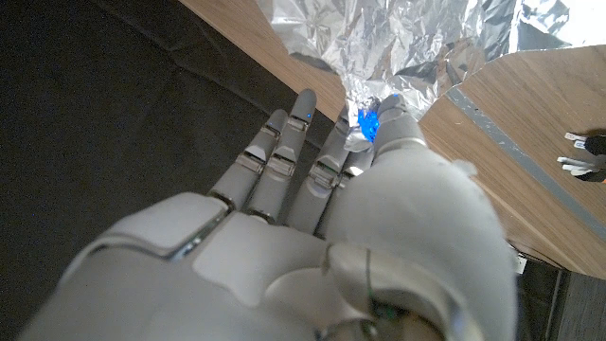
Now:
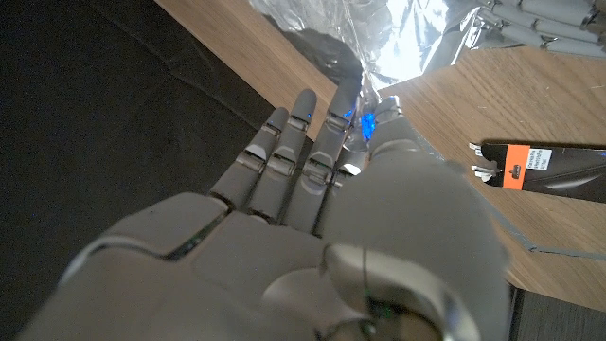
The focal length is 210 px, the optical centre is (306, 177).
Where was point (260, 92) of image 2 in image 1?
[280, 76]
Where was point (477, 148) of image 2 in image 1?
[579, 139]
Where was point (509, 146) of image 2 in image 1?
out of view
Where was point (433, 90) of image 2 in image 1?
[532, 69]
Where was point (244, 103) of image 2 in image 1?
[263, 91]
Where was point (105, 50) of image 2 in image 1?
[101, 43]
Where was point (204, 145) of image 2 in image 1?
[224, 144]
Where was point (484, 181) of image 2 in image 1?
[574, 175]
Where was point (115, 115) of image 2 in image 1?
[125, 119]
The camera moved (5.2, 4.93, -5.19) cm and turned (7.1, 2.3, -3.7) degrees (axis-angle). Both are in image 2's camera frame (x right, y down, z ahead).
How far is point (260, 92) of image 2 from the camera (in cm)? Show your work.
Match in image 1: (280, 76)
Lens distortion: small, but non-square pixels can throw off triangulation
Estimated depth ≈ 54.0 cm
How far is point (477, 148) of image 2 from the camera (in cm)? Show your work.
Match in image 1: (579, 139)
Lens distortion: small
Corrected for the turn = (579, 139) rotated by (-7.1, -2.3, 3.7) degrees = (556, 183)
Shift in x = 556 − 477 = 79 px
Pixels from centre = 556 − 306 = 250 px
Depth = (focal length × move right − pixels from centre × move ahead) / shift = (210 × 5.2 − 250 × (-5.19)) / 79 = (1092 − (-1297.5)) / 79 = 2389.5 / 79 = 30.2 cm
